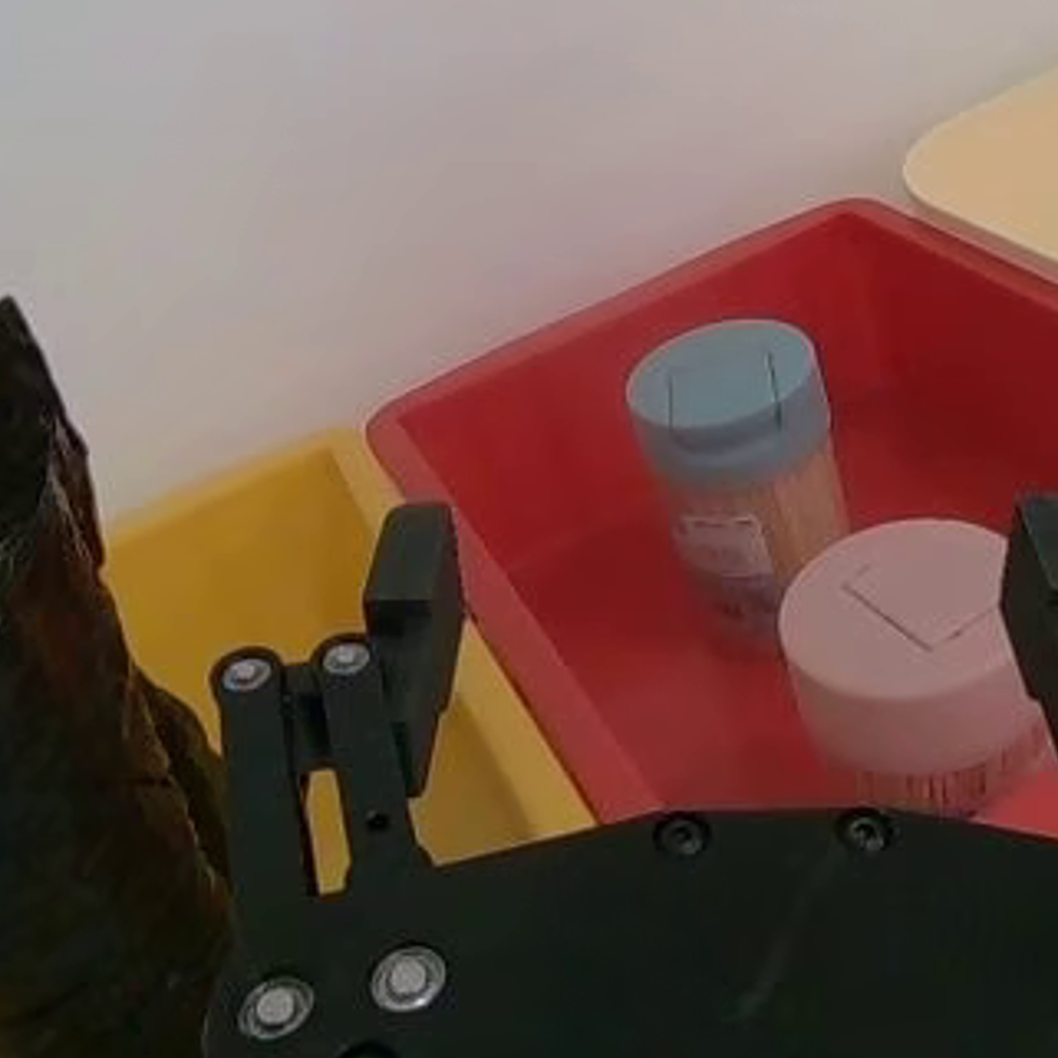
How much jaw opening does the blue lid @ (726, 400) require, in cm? 4.8 cm
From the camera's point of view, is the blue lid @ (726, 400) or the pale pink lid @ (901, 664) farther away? The blue lid
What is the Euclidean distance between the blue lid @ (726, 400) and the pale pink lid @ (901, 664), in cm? 10.7 cm
